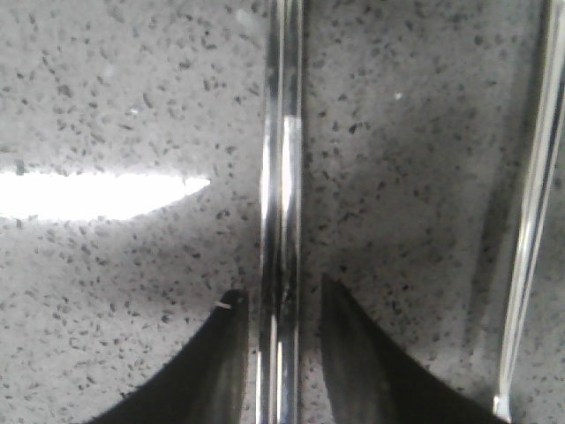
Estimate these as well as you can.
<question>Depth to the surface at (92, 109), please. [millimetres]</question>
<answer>The camera is 116 millimetres from the surface at (92, 109).</answer>
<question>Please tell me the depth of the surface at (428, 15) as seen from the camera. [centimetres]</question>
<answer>Maybe 11.4 centimetres.</answer>
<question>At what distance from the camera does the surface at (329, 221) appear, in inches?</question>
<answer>The surface at (329, 221) sits about 5.0 inches away.</answer>
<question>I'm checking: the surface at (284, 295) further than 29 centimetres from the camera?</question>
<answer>no</answer>
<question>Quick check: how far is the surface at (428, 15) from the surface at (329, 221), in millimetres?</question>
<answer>They're about 61 millimetres apart.</answer>
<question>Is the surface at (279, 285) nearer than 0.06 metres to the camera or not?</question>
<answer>no</answer>
